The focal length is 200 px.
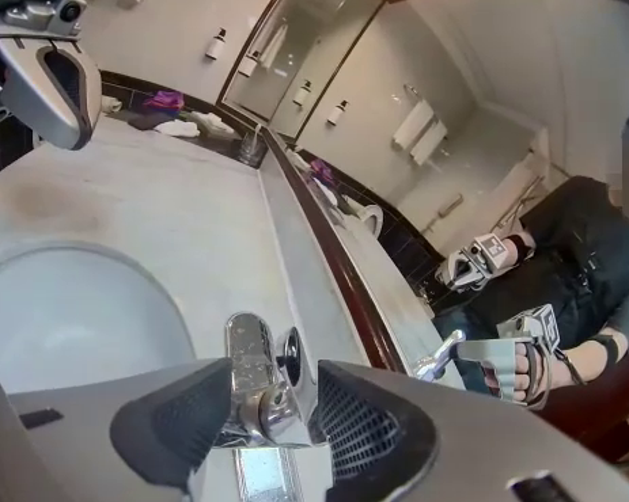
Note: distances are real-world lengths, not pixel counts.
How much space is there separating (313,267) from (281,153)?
1.397 ft

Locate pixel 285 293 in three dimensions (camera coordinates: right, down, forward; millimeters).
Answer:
(-48, 75, 350)

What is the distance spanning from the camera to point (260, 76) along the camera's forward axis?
3.109ft

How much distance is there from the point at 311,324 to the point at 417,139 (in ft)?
5.256

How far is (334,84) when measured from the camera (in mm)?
1059

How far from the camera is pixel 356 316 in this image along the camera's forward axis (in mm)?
238

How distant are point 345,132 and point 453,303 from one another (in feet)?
5.581

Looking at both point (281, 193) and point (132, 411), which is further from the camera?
point (281, 193)

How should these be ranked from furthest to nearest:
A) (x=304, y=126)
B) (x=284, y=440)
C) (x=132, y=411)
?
(x=304, y=126), (x=284, y=440), (x=132, y=411)

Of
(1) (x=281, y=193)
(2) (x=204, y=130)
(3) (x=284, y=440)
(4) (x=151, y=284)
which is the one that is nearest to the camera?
(3) (x=284, y=440)

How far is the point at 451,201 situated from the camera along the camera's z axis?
1453 mm

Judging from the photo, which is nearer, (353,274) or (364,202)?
(353,274)

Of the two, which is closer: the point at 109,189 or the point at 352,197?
the point at 109,189

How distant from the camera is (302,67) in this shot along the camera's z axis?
967 millimetres

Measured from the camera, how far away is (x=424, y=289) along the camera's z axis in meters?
1.871

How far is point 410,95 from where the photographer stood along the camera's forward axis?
1.180 m

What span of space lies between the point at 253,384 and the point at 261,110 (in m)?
1.360

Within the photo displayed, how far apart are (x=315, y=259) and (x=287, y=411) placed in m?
0.232

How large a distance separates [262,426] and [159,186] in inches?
17.90

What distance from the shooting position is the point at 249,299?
295 mm

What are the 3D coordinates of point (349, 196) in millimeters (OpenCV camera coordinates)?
(280, -424, 1591)

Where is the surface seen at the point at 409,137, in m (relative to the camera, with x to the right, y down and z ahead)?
(0.690, -0.787, 1.329)

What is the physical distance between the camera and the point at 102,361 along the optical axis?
0.118m
